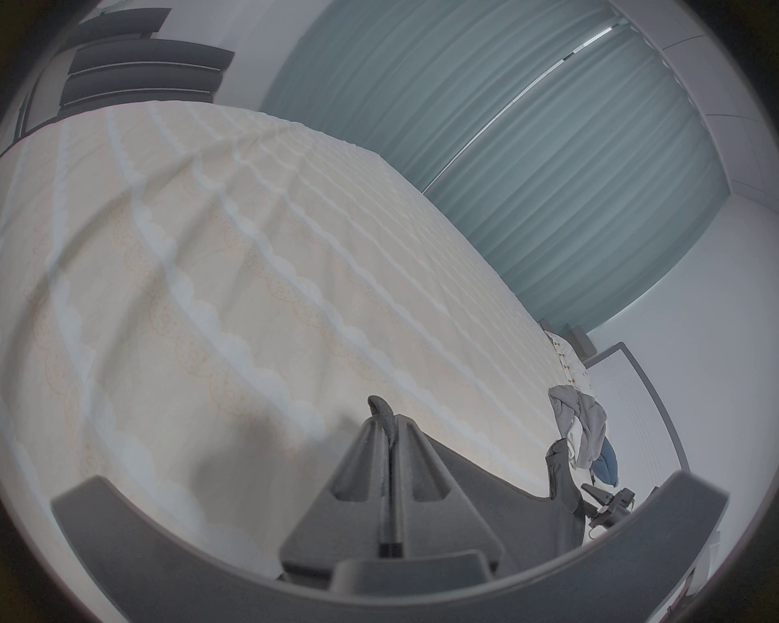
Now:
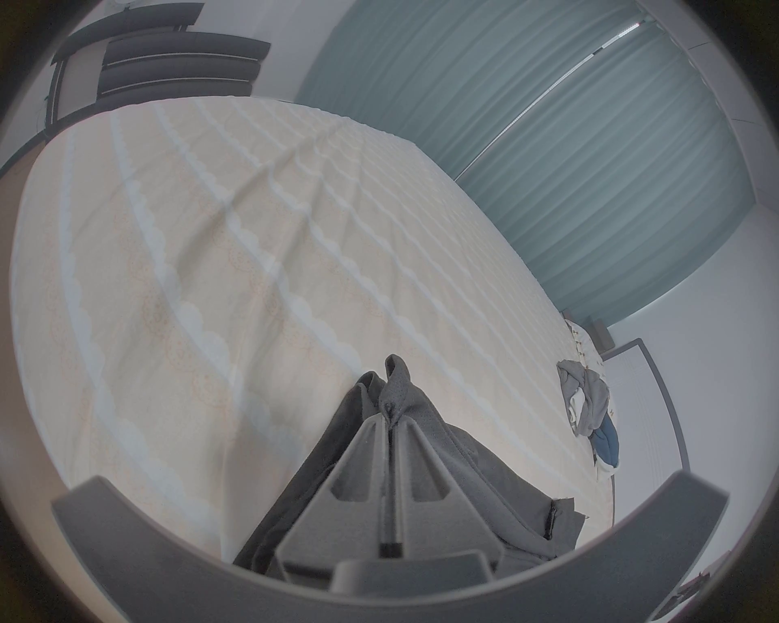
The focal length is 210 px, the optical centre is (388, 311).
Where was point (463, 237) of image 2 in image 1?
[436, 258]
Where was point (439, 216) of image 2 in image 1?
[404, 234]
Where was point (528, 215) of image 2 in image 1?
[501, 227]
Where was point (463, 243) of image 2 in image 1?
[437, 267]
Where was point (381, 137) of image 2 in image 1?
[339, 145]
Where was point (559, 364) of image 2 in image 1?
[550, 391]
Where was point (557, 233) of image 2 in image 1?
[531, 243]
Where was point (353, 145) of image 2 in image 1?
[296, 150]
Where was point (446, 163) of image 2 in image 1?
[413, 176]
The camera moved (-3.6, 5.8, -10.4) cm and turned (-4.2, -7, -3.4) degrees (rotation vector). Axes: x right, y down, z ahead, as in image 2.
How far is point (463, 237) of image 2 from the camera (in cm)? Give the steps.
Same point in image 1: (436, 258)
Lens distortion: small
Corrected for the turn = (436, 258) rotated by (4.2, 7, 3.4) degrees = (469, 243)
Disparity in x = 469 - 463 = 6 px, too small to triangulate
Depth: about 51.8 cm
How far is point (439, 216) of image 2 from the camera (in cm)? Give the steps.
Same point in image 1: (404, 234)
Lens distortion: small
Corrected for the turn = (404, 234) rotated by (4.2, 7, 3.4) degrees = (436, 216)
Disparity in x = 436 - 439 = -3 px, too small to triangulate
Depth: about 48.0 cm
